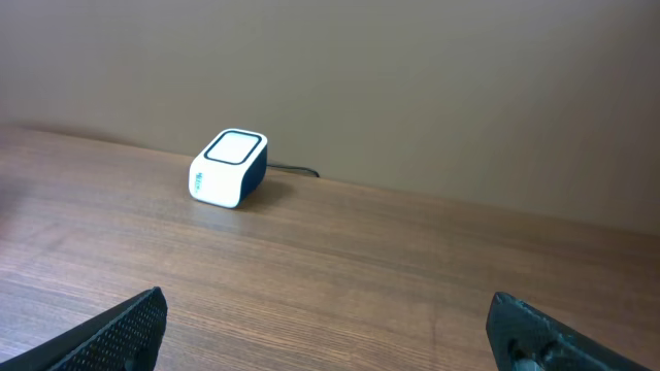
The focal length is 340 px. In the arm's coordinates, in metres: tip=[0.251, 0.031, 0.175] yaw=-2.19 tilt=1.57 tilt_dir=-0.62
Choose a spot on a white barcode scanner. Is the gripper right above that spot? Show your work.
White barcode scanner: at (228, 166)
Where the gripper would land: below the picture
Error right in the picture ≈ -0.138 m
Error up in the picture ≈ 0.389 m
Picture right, in the arm's axes = (cos(yaw), sin(yaw)) = (cos(-2.19), sin(-2.19)) = (-0.580, -0.814)
Picture up, in the arm's axes = (-sin(yaw), cos(yaw)) = (0.814, -0.580)
Move = error right · picture right + error up · picture up = -0.138 · (-0.580, -0.814) + 0.389 · (0.814, -0.580) = (0.397, -0.113) m
Target = tip + move = (0.251, 0.031) + (0.397, -0.113) = (0.648, -0.082) m
Distance to move = √(0.397² + (-0.113)²) = 0.413 m
Lined up (within 0.02 m)? 0.413 ≥ 0.02, so no
